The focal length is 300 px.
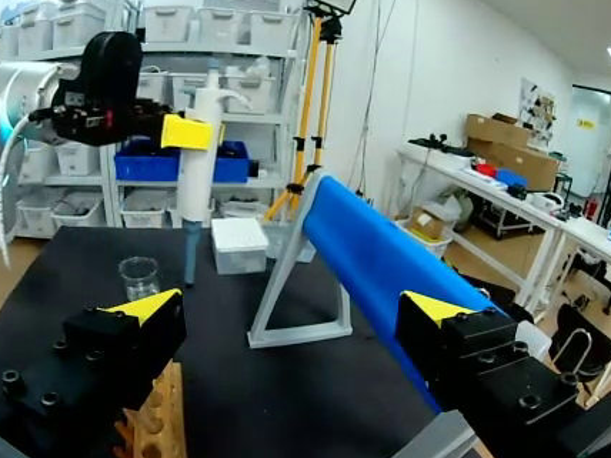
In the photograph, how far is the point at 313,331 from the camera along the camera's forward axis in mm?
460

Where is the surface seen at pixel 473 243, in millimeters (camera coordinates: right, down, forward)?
(1633, 184, 2620)

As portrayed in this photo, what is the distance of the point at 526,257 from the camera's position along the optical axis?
2.377 m

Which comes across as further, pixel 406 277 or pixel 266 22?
pixel 266 22

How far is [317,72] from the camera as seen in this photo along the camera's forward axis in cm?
213.2

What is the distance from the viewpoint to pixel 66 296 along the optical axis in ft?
1.371

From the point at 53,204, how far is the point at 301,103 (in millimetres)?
1841

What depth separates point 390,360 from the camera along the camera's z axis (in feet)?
1.401

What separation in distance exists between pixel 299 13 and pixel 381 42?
1088 millimetres

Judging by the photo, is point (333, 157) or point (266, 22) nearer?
point (266, 22)

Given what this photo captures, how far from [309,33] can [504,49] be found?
2.844 meters

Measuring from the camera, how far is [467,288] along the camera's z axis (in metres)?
0.154

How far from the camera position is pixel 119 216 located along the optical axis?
5.618 feet

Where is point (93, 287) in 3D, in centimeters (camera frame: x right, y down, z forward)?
(-39.8, 12.6, 46.4)

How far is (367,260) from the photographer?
0.769 ft

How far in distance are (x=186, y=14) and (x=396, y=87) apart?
1.919 metres

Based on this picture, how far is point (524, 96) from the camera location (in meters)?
2.987

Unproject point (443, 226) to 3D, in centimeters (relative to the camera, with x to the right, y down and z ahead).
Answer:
(102.0, 0.2, 207.5)

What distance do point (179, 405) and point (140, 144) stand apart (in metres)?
2.097

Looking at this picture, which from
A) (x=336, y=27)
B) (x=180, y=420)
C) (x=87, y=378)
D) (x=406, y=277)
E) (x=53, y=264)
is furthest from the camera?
(x=336, y=27)

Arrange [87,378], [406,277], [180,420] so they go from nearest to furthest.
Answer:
[87,378], [406,277], [180,420]

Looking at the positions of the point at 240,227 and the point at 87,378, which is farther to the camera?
the point at 240,227

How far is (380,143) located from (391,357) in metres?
2.484
